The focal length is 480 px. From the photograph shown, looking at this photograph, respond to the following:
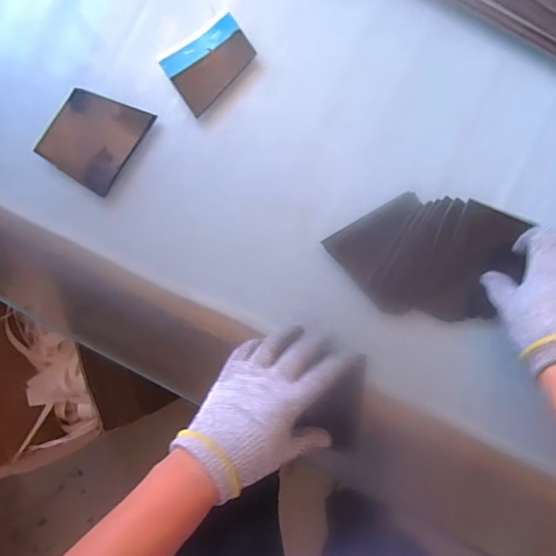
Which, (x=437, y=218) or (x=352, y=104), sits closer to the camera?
(x=437, y=218)

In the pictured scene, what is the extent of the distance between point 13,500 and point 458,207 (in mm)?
1357

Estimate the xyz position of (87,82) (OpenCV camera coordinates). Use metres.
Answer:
(-0.208, -0.212, 0.537)

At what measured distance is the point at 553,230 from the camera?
0.411 meters

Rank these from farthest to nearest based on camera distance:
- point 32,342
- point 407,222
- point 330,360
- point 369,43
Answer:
1. point 32,342
2. point 369,43
3. point 407,222
4. point 330,360

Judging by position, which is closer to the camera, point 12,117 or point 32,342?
point 12,117

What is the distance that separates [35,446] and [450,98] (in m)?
0.962

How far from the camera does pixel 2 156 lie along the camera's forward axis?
52.8 centimetres

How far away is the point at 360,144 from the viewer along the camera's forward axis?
516 mm

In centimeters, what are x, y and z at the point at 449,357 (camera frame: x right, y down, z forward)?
(17.3, 8.1, 48.0)

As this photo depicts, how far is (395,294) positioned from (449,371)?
3.81 inches

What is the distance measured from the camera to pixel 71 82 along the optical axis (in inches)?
21.42

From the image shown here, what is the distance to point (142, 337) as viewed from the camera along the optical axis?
0.504 metres

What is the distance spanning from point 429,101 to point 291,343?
29.2 cm

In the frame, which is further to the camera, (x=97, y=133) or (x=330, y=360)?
(x=97, y=133)

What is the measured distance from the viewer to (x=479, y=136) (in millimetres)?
496

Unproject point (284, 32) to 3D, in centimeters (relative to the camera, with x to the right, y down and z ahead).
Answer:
(0.7, -26.2, 53.0)

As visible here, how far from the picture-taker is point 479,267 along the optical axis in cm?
46.7

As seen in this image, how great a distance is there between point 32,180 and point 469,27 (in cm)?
48.4

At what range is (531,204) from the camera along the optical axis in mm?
483

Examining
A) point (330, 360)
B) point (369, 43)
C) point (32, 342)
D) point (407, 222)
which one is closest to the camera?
point (330, 360)

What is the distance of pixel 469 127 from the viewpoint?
19.65 inches

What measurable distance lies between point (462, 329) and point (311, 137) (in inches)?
9.91
